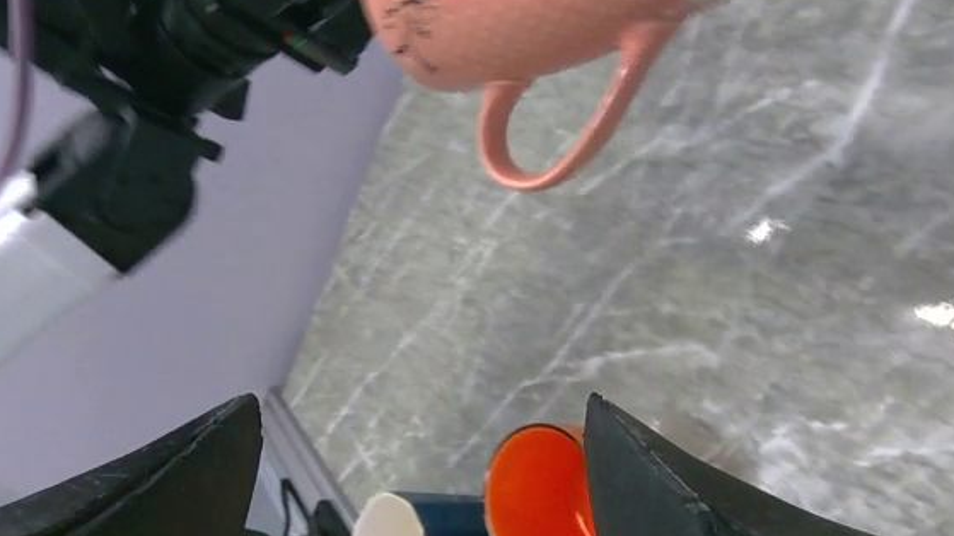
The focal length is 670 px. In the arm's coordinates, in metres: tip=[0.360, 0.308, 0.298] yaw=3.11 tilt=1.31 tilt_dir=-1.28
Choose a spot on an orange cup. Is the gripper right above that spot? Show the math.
Orange cup: at (541, 528)
Where the gripper would land: (885, 469)
Offset right in the image: about -0.174 m
Offset up in the image: about -0.029 m
Image right, in the arm's axes = (cos(yaw), sin(yaw)) = (cos(3.11), sin(3.11)) = (-1.000, 0.032)
Image up, in the arm's axes = (-sin(yaw), cos(yaw)) = (-0.032, -1.000)
Move = offset right * image right + offset up * image up = -0.174 * (-1.000, 0.032) + (-0.029) * (-0.032, -1.000) = (0.175, 0.023) m
Goal = tip + move = (0.360, 0.308) + (0.175, 0.023) = (0.535, 0.331) m
Length of the move = sqrt(0.175^2 + 0.023^2) = 0.177 m
Lined up (within 0.02 m)? 0.177 >= 0.02, so no
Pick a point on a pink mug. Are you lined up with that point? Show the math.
Pink mug: at (492, 5)
Where the gripper would land: (885, 469)
Offset right in the image: about -0.004 m
Offset up in the image: about 0.128 m
Image right, in the arm's axes = (cos(yaw), sin(yaw)) = (cos(3.11), sin(3.11)) = (-1.000, 0.032)
Image up, in the arm's axes = (-sin(yaw), cos(yaw)) = (-0.032, -1.000)
Move = offset right * image right + offset up * image up = -0.004 * (-1.000, 0.032) + 0.128 * (-0.032, -1.000) = (0.000, -0.128) m
Goal = tip + move = (0.360, 0.308) + (0.000, -0.128) = (0.360, 0.180) m
Length of the move = sqrt(0.000^2 + (-0.128)^2) = 0.128 m
Lined up (within 0.02 m)? 0.128 >= 0.02, so no
